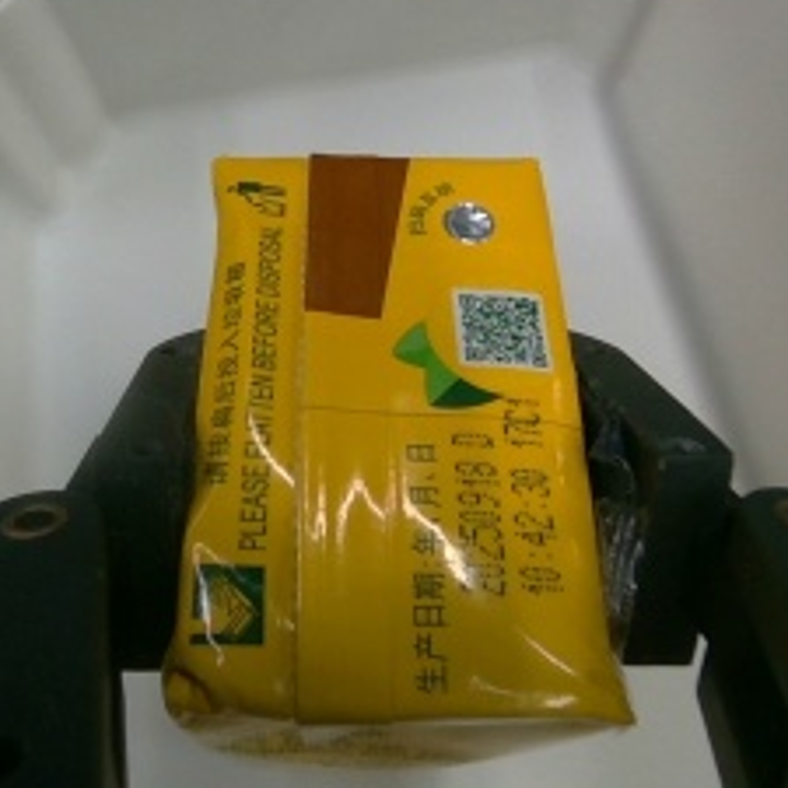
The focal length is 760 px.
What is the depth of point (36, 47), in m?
0.194
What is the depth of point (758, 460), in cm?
17.7
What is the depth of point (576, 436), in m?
0.080
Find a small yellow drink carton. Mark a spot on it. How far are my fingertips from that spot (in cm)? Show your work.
Where the fingertips would meet: at (395, 411), depth ~ 11.2 cm
Small yellow drink carton: at (390, 457), depth ~ 7.8 cm
Ahead = object depth - fingertip depth = 7.8 - 11.2 = -3.4 cm
Right of the fingertips ~ -0.3 cm
Down from the fingertips ~ 0.3 cm
Total distance = sqrt(ahead**2 + right**2 + down**2) = sqrt((-3.4)**2 + (-0.3)**2 + 0.3**2) = 3.4 cm
